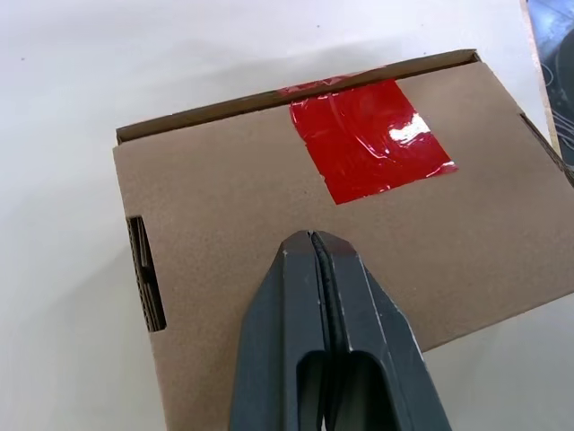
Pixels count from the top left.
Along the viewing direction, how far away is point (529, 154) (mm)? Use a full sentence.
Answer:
Along the camera's viewing axis, point (529, 154) is 119 mm out.
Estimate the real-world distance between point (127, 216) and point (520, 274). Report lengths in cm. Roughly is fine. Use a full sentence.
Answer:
The vector from point (127, 216) to point (520, 274) has a length of 12 cm.
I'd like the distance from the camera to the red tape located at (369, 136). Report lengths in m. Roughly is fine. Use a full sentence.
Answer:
From the viewpoint of this photo, the red tape located at (369, 136) is 0.12 m away.
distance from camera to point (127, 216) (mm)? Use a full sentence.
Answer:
Point (127, 216) lies at roughly 102 mm from the camera.
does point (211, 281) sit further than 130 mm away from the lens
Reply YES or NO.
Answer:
NO
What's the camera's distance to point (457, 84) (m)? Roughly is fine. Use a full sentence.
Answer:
The range from the camera to point (457, 84) is 0.13 m.
